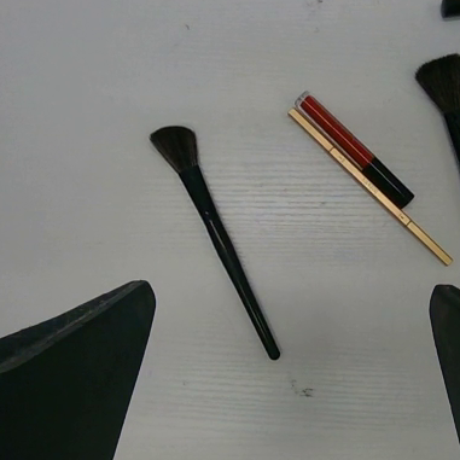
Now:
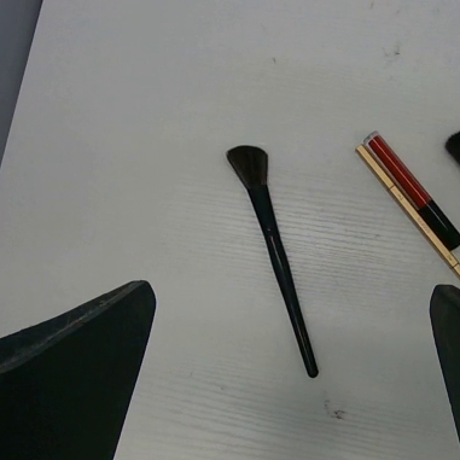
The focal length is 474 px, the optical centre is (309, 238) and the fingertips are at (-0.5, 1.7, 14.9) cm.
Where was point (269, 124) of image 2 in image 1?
[192, 99]
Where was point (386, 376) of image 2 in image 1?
[351, 347]
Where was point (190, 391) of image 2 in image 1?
[151, 391]
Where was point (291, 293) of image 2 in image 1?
[240, 278]
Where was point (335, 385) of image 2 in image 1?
[299, 364]
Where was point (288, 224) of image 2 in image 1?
[227, 204]
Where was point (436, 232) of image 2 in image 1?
[384, 191]
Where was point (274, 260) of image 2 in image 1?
[218, 245]
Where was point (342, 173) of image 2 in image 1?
[277, 141]
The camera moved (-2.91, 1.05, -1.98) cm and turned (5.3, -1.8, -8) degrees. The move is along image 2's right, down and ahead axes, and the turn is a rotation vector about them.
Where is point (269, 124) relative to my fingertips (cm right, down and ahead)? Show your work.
In image 1: (192, 99)
Lens distortion: small
Corrected for the turn = (192, 99) rotated by (-5.3, 1.8, 8) degrees = (227, 133)
Parallax in x = 227 - 269 = -42 px
Pixels from centre = 227 - 309 = -82 px
Depth = (focal length · move right - pixels from centre · move ahead) / parallax = (474 · (-2.91) - (-82) · (-1.98)) / (-42) = (-1379.34 - 162.36) / (-42) = -1541.7 / (-42) = 36.7 cm
Right of the camera = (x - centre x) · depth / focal length = (269 - 309) · 36.7 / 474 = -3.1 cm
Down from the camera = (y - centre y) · depth / focal length = (124 - 238) · 36.7 / 474 = -8.8 cm
Offset = (right, down, depth) - fingertips = (-3.1, -8.8, 36.7) - (-0.5, 1.7, 14.9) = (-2.6, -10.5, 21.8) cm
Between the fingers? no
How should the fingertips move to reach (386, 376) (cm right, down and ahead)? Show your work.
In image 1: (351, 347)
Lens distortion: small
Corrected for the turn = (351, 347) rotated by (-5.3, 1.8, 8) degrees = (348, 401)
Parallax in x = 348 - 386 = -38 px
Pixels from centre = 348 - 309 = 39 px
Depth = (focal length · move right - pixels from centre · move ahead) / parallax = (474 · (-2.91) - 39 · (-1.98)) / (-38) = (-1379.34 - (-77.22)) / (-38) = -1302.12 / (-38) = 34.3 cm
Right of the camera ≈ 5.7 cm
Down from the camera ≈ 10.0 cm
Offset = (right, down, depth) - fingertips = (5.7, 10.0, 34.3) - (-0.5, 1.7, 14.9) = (6.2, 8.3, 19.4) cm
Between the fingers? no
